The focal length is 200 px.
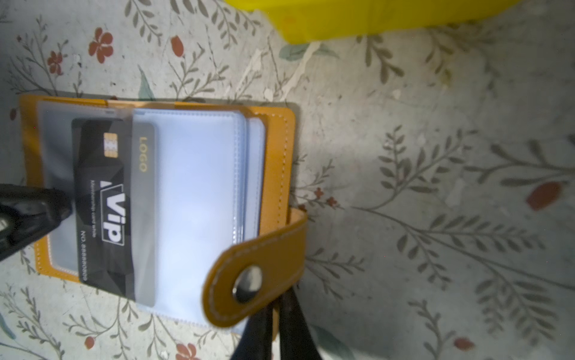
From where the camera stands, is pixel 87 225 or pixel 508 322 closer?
pixel 508 322

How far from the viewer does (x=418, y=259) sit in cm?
8.1

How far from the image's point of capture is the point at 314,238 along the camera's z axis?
9.1 centimetres

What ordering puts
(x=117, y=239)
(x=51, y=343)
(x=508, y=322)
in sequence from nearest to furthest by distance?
(x=508, y=322), (x=117, y=239), (x=51, y=343)

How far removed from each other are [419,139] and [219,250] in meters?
0.09

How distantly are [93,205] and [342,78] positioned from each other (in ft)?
0.44

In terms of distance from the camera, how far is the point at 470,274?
3.06 inches

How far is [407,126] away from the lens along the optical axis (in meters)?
0.08

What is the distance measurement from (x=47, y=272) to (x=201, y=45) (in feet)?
0.52

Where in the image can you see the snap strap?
(258,268)

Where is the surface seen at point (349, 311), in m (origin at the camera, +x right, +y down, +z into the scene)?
(0.032, 0.057, 0.091)

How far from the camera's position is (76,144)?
10.5 cm

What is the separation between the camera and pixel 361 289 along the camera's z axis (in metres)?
0.09

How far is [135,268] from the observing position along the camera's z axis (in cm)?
10.2

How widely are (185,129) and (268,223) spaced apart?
5.3cm

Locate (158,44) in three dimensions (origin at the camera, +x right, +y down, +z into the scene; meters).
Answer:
(-0.059, -0.061, 0.100)

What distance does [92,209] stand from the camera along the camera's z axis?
10.6 centimetres
